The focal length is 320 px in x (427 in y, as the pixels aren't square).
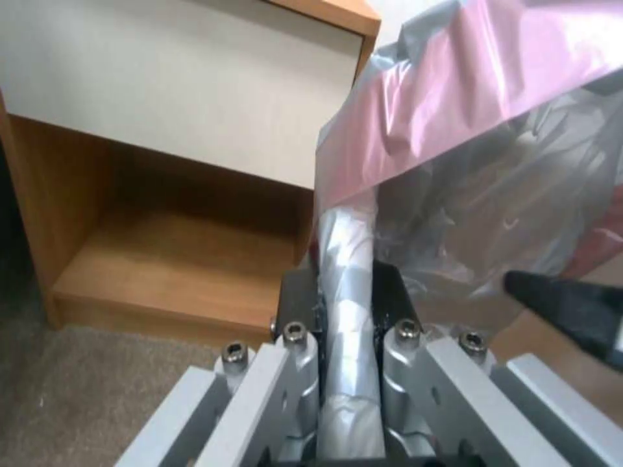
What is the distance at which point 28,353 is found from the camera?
0.477 m

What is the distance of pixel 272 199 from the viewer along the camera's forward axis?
29.93 inches

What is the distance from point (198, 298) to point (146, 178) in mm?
297

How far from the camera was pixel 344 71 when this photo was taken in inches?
13.90

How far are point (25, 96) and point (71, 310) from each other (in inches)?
10.57

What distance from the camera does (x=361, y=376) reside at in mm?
99

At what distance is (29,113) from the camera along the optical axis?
1.169 ft

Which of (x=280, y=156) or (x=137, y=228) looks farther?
(x=137, y=228)

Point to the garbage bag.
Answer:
(467, 163)

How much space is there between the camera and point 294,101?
0.366 m

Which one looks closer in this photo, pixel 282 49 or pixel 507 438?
pixel 507 438

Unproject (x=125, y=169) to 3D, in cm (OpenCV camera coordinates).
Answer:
(-39.5, -10.9, 66.6)

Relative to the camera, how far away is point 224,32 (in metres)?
0.329

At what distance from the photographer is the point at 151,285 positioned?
53.4 centimetres

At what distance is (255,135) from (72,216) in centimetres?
35.1

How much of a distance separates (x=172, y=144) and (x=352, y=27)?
9.09 inches

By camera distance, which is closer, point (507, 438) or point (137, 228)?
point (507, 438)

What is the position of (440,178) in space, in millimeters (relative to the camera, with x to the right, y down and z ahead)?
(64, -23, 158)
